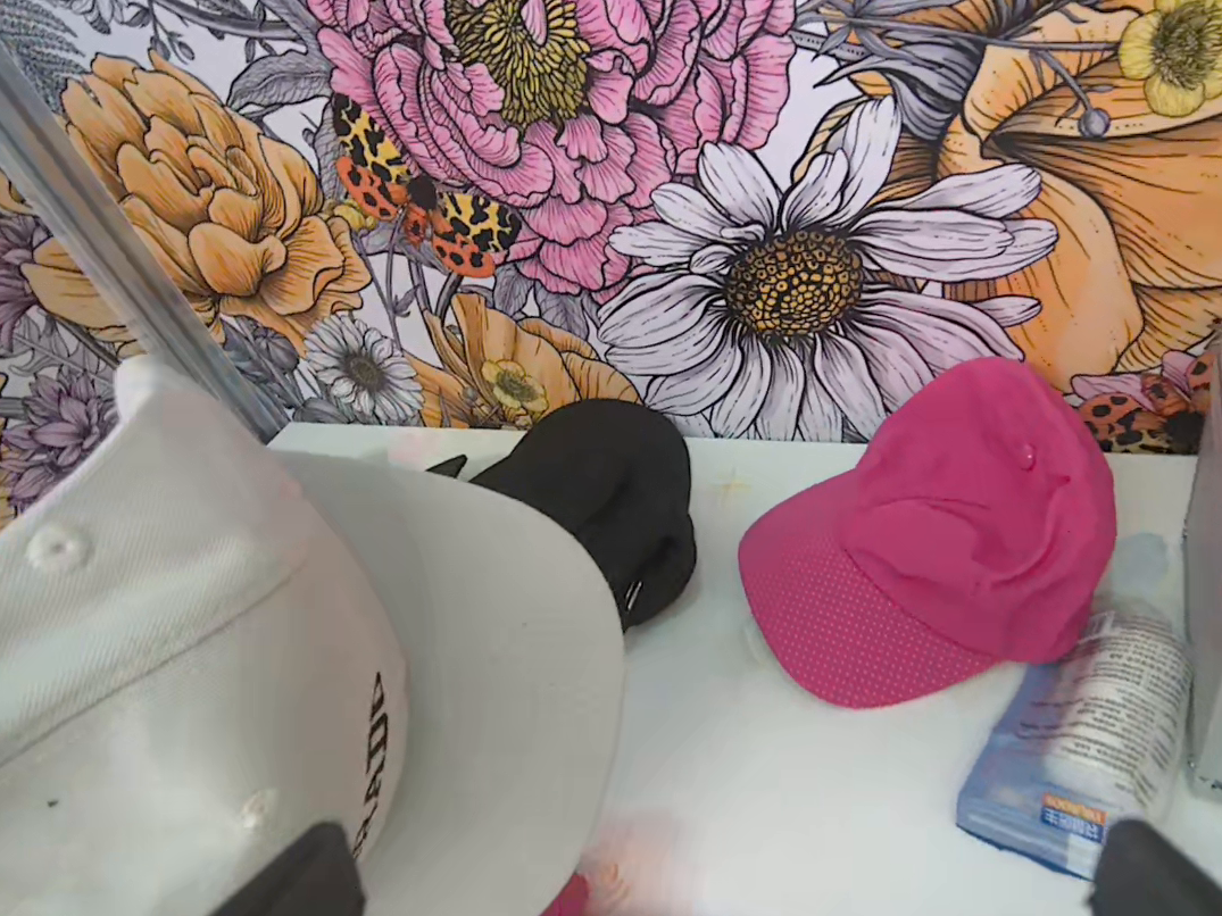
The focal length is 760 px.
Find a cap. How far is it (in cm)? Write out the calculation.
Pixel: (922, 568)
Opposite edges: (796, 680), (1093, 442)
Size in pixels = sqrt((1093 - 796)**2 + (680 - 442)**2) = 381 px
Real size ~ 20.1 cm
Distance from the camera = focal length * real size / size in pixels = 760 * 20.1 / 381 = 40.1 cm
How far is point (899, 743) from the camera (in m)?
0.402
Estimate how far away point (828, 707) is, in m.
0.428
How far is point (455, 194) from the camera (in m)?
0.555
